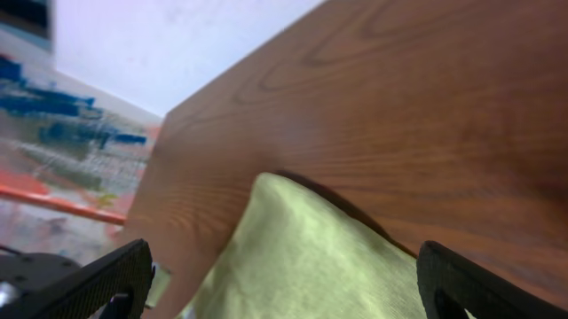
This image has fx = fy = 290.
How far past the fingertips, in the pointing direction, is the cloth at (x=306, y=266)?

120 millimeters

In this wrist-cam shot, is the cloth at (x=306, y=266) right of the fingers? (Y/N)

Y

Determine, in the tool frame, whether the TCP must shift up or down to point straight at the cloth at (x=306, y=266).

down

